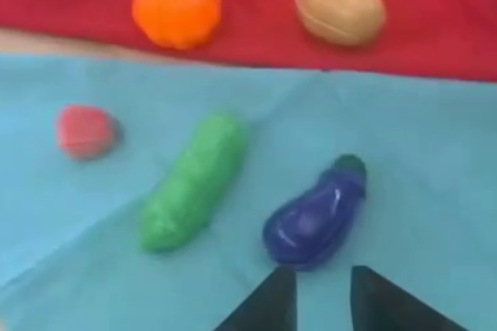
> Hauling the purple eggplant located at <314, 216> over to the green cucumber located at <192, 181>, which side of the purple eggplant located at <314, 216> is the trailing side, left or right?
right
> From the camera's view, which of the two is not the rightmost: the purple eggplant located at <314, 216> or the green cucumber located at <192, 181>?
the green cucumber
